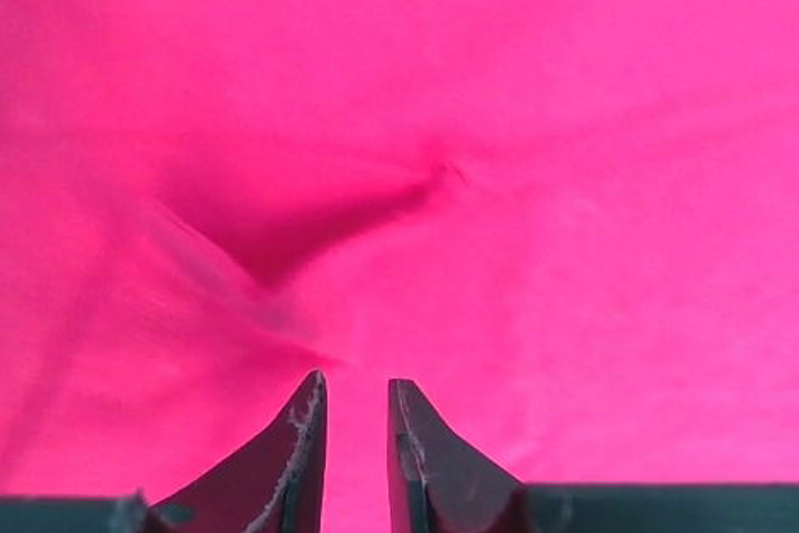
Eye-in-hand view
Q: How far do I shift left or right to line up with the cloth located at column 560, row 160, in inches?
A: 2.6 in to the right
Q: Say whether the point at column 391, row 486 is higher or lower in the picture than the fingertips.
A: lower
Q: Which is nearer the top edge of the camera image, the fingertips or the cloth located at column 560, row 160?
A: the cloth located at column 560, row 160
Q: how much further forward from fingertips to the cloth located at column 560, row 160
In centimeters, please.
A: 9.5 cm
